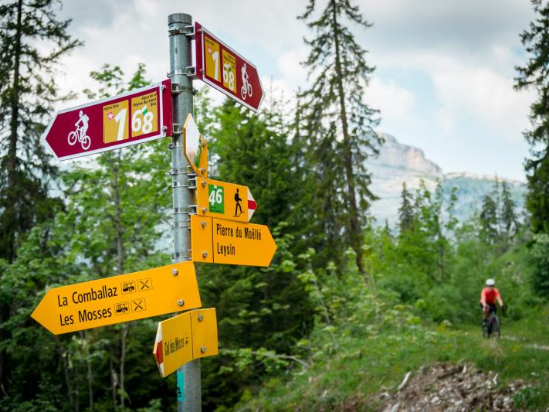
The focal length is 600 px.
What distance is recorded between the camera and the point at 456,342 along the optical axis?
12477 millimetres

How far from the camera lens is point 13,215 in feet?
66.1

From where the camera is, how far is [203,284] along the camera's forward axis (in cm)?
1609

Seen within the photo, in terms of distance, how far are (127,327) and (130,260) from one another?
1.74 m

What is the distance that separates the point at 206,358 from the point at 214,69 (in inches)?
511

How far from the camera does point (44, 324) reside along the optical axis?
3572 millimetres

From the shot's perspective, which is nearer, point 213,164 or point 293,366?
point 293,366

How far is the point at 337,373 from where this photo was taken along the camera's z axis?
12255 millimetres

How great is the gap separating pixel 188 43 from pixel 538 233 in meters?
25.1

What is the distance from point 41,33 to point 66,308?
19628 millimetres

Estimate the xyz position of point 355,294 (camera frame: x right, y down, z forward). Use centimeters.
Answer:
(210, 227, 1553)

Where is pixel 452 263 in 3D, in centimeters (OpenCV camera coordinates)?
(842, 271, 2845)

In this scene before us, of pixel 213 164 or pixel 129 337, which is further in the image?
pixel 213 164

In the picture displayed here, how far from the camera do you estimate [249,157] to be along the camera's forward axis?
17.2m

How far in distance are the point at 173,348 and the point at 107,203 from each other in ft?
44.5

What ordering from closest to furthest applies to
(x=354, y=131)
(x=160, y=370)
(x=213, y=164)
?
(x=160, y=370) < (x=213, y=164) < (x=354, y=131)

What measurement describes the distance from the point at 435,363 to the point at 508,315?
1693 cm

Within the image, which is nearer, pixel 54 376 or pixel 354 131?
pixel 54 376

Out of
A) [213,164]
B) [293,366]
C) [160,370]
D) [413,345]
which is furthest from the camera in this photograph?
[213,164]

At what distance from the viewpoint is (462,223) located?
28707 millimetres

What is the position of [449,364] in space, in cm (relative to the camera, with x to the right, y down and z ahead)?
(303, 273, 1036)

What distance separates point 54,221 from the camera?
56.2 ft

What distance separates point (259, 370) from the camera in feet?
57.1
